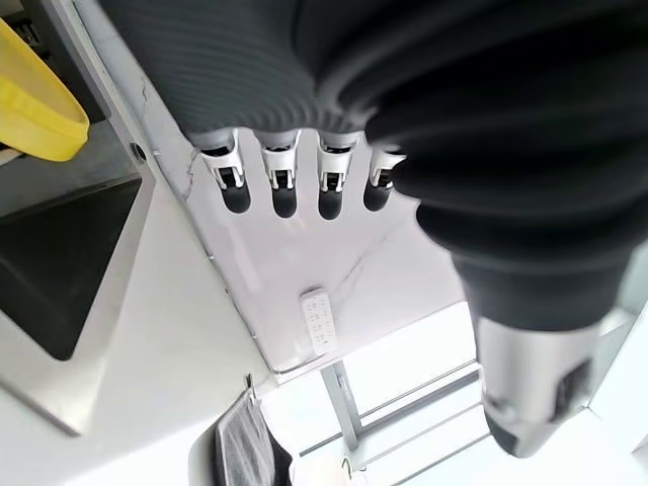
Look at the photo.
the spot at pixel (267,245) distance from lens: 28.1in
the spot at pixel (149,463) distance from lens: 6.6in
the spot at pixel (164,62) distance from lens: 2.6in
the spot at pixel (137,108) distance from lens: 18.0in
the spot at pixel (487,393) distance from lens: 3.3in
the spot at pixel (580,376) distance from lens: 2.8in
